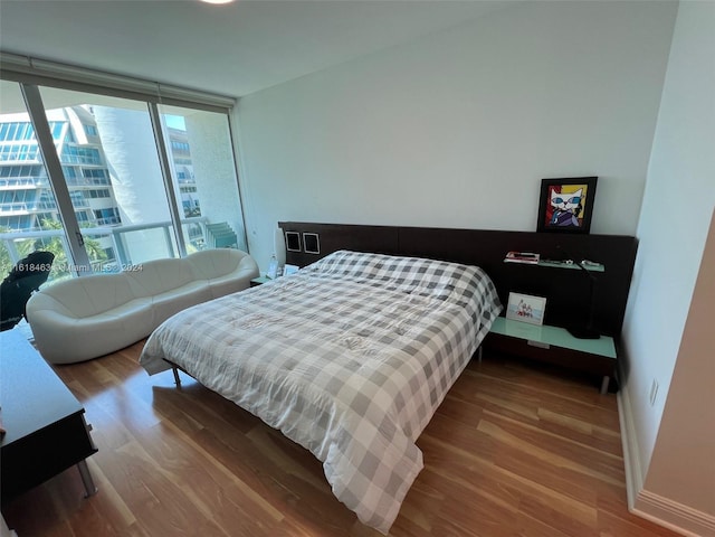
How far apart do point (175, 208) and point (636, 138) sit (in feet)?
14.9

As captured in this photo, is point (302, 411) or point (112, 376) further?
point (112, 376)

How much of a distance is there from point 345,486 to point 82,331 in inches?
107

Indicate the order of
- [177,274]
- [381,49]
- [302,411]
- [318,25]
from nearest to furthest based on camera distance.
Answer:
[302,411], [318,25], [381,49], [177,274]

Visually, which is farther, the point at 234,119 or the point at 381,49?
the point at 234,119

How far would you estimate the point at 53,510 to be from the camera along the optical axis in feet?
4.65

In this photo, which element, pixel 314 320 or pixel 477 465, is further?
pixel 314 320

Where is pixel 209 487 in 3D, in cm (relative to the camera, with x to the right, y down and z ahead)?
(-73, 108, 150)

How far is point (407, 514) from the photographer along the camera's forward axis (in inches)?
52.2

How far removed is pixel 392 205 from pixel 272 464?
7.59 ft

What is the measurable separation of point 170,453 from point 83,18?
2.84m

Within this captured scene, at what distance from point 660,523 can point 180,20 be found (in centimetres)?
378

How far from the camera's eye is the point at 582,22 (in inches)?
75.5

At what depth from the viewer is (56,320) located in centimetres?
251

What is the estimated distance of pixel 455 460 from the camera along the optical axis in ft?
5.16

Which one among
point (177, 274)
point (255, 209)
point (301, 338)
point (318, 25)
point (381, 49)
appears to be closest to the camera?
point (301, 338)

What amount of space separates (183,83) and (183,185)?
4.09 ft

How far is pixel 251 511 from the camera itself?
1.37m

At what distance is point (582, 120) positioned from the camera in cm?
204

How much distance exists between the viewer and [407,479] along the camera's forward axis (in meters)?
1.26

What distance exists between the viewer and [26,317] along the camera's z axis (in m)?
2.60

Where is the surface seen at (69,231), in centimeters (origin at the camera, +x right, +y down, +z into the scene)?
(-294, -38, 308)

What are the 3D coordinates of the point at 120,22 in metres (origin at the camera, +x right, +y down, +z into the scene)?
(-1.64, -1.70, 2.09)
